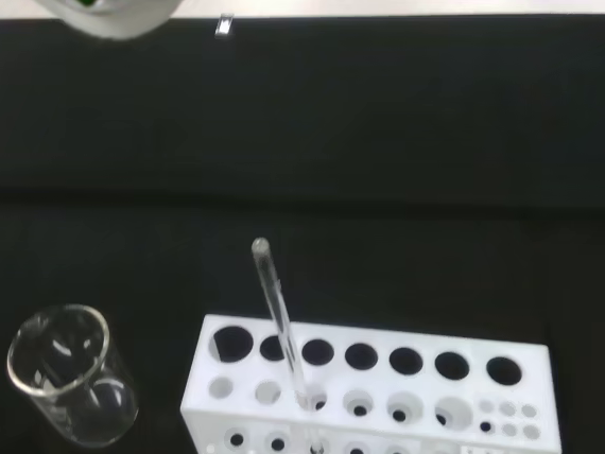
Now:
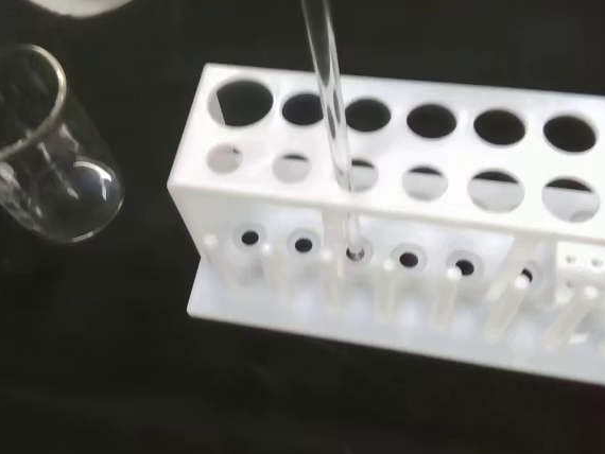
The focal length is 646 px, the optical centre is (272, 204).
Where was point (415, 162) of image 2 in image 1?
[351, 388]
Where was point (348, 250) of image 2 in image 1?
[311, 449]
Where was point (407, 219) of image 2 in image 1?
[347, 430]
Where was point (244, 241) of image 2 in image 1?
[232, 442]
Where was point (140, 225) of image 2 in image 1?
[151, 431]
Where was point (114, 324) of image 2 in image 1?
out of view
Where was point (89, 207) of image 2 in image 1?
[114, 419]
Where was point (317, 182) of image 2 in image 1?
[285, 404]
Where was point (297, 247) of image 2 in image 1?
[273, 446]
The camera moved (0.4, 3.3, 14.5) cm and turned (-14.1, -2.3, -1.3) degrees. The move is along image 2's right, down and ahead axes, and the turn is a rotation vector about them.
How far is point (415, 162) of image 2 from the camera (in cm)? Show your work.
In image 1: (351, 388)
Lens distortion: small
With the camera's turn undone = (351, 388) rotated by (14.1, 2.3, 1.3) degrees = (372, 227)
Disparity in y = 227 − 162 = 65 px
Pixels from centre = 227 − 204 = 23 px
Depth = (focal length × move down − pixels from centre × move ahead) ÷ disparity = (646 × 3.3 − 23 × 14.5) ÷ 65 = (2131.8 − 333.5) ÷ 65 = 1798.3 ÷ 65 = 27.7 cm
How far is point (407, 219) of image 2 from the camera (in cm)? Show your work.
In image 1: (347, 430)
Lens distortion: small
With the camera's turn undone = (347, 430) rotated by (14.1, 2.3, 1.3) degrees = (366, 265)
Disparity in y = 265 − 219 = 46 px
Pixels from centre = 265 − 204 = 61 px
Depth = (focal length × move down − pixels from centre × move ahead) ÷ disparity = (646 × 3.3 − 61 × 14.5) ÷ 46 = (2131.8 − 884.5) ÷ 46 = 1247.3 ÷ 46 = 27.1 cm
